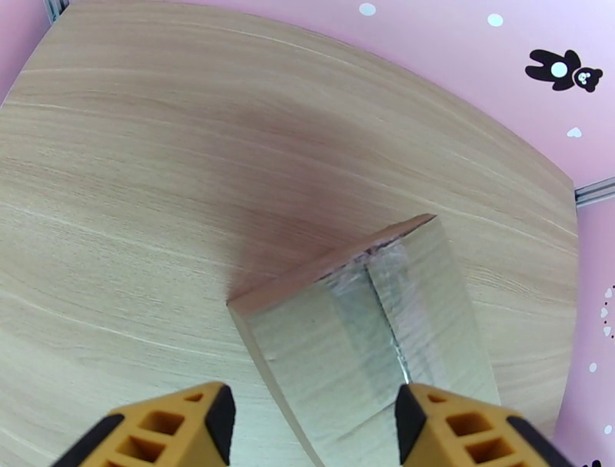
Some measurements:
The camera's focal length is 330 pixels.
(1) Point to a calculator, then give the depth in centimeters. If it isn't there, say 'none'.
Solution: none
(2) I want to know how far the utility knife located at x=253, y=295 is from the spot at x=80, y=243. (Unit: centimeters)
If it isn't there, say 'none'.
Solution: none
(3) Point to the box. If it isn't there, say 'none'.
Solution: x=383, y=322
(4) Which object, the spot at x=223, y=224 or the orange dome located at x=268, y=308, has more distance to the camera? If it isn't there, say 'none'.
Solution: none
